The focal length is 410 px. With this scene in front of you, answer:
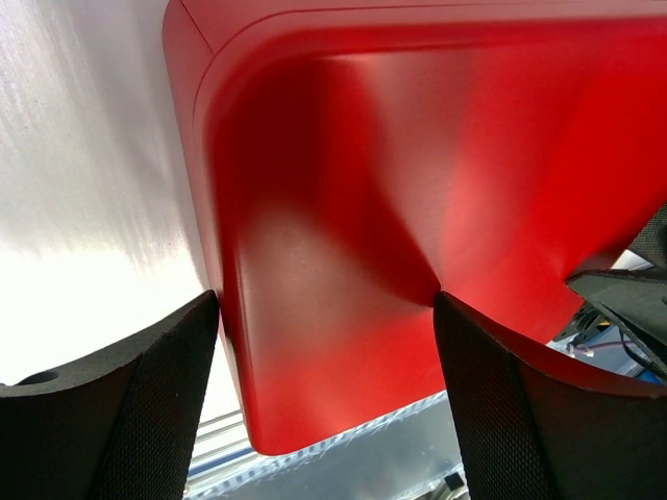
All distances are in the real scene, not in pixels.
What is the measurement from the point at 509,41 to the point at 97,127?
0.115 meters

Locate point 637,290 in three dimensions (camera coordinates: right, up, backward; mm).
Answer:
(127, -16, -170)

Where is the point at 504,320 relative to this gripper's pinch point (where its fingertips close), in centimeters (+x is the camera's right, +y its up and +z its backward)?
(7.9, -1.2, -3.3)

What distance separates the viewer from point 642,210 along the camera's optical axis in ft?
0.553

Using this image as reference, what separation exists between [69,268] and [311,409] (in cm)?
10.6

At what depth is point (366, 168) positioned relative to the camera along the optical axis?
0.298 feet

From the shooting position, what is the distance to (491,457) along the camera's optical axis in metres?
0.092

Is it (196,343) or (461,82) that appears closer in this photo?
(461,82)

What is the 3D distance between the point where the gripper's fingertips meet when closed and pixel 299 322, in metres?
0.030

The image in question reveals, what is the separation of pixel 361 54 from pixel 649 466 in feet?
0.246

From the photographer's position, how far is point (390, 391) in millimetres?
183

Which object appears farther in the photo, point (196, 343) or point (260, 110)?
point (196, 343)

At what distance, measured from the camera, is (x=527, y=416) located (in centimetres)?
7.5

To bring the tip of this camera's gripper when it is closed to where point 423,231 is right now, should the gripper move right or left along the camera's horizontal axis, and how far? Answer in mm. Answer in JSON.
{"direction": "right", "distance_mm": 28}

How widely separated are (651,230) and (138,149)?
0.802 feet

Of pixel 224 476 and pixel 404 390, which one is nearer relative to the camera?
pixel 404 390

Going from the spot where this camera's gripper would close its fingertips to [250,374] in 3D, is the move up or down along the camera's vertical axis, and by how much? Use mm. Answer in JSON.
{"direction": "down", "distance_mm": 20}

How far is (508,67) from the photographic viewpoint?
88mm

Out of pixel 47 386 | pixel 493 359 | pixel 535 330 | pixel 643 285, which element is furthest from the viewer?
pixel 535 330

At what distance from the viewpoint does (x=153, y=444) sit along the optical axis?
88 millimetres

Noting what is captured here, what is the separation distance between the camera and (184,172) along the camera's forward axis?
14.4cm

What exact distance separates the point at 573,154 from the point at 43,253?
177 mm

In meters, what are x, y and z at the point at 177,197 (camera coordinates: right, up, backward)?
(-0.057, 0.020, -0.149)

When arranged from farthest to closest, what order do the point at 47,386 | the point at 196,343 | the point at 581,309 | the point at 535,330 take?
the point at 581,309, the point at 535,330, the point at 196,343, the point at 47,386

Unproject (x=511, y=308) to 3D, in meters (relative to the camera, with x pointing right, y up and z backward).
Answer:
(0.077, -0.025, -0.177)

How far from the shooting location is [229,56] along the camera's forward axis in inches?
2.78

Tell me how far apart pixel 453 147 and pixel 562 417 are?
0.061 meters
